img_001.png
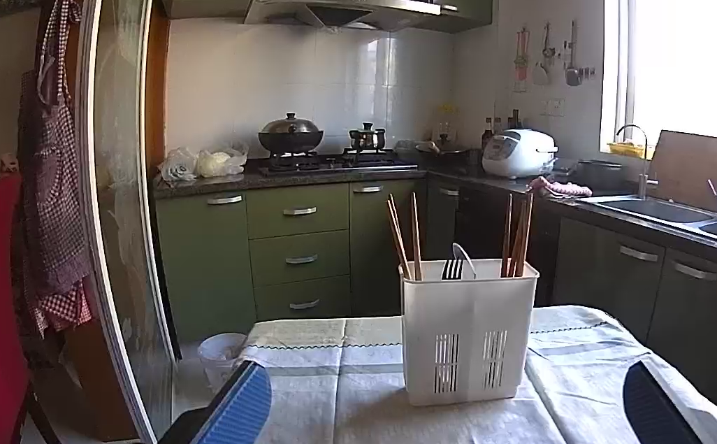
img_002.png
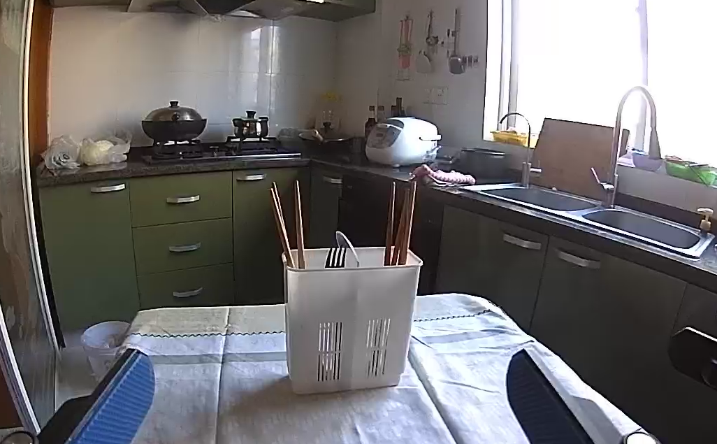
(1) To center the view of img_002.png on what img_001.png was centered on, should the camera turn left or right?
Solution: left
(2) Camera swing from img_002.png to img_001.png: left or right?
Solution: left
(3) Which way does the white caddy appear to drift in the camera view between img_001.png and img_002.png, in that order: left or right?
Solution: left
